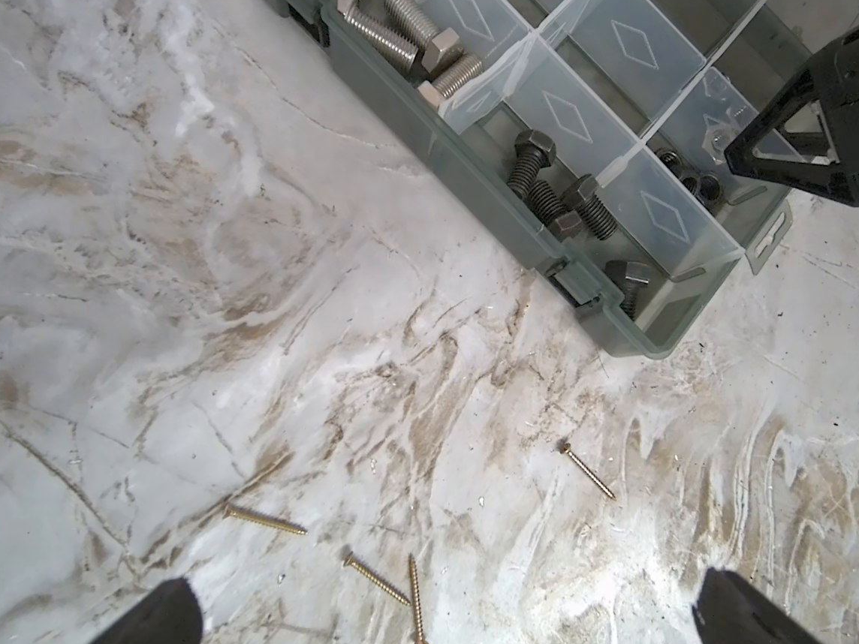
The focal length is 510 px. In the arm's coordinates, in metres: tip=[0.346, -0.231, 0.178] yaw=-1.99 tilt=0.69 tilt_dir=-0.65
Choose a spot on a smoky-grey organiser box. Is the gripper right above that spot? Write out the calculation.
Smoky-grey organiser box: pixel (490, 221)
Where the gripper would land: (387, 497)
Offset right in the picture ≈ 0.052 m
Offset up in the picture ≈ 0.135 m
Picture right, in the arm's axes = (cos(yaw), sin(yaw)) = (cos(-1.99), sin(-1.99)) = (-0.407, -0.913)
Picture up, in the arm's axes = (-sin(yaw), cos(yaw)) = (0.913, -0.407)
Move = offset right × picture right + offset up × picture up = 0.052 × (-0.407, -0.913) + 0.135 × (0.913, -0.407) = (0.102, -0.102) m
Goal = tip + move = (0.346, -0.231) + (0.102, -0.102) = (0.448, -0.333) m
Length of the move = √(0.102² + (-0.102)²) = 0.144 m
Lined up (within 0.02 m)? 0.144 ≥ 0.02, so no
